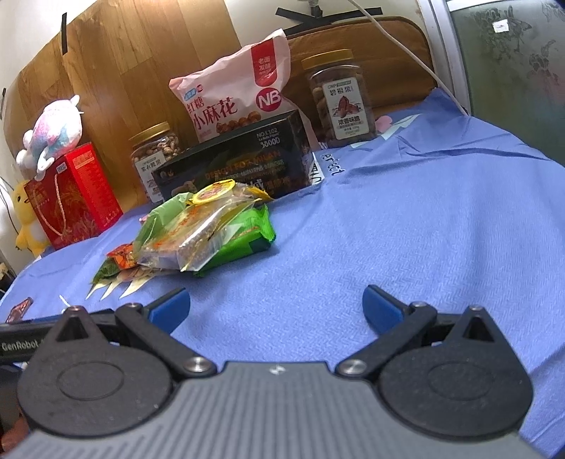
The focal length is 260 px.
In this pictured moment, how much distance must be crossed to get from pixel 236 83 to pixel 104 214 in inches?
15.34

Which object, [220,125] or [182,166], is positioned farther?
[220,125]

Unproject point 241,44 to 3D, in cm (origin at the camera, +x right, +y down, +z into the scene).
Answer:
(-6.8, -36.0, 42.5)

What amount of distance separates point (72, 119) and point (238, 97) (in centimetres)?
37.8

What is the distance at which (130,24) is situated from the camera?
36.6cm

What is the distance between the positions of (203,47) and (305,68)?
0.716ft

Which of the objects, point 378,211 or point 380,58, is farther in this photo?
point 380,58

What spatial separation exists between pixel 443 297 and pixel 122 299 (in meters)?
0.269

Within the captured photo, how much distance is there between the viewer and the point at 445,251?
150 mm

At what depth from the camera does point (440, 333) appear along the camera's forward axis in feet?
0.239

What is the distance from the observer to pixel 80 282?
0.281 metres

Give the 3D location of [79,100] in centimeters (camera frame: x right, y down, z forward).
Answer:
(-47.4, -30.5, 44.6)

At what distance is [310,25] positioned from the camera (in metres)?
0.400

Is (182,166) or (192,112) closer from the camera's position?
(182,166)

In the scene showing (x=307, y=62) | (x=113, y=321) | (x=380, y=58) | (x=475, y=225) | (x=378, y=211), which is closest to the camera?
(x=113, y=321)

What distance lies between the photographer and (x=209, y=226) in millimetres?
209

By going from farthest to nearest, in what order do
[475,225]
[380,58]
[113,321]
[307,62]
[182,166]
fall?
[380,58], [307,62], [182,166], [475,225], [113,321]

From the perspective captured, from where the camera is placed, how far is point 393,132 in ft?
1.215

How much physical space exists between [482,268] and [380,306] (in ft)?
0.273

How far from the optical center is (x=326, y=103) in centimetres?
39.0

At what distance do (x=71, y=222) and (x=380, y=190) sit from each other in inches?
23.58

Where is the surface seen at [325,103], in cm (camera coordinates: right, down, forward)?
(7.9, -20.2, 39.0)

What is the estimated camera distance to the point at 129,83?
44.1 centimetres
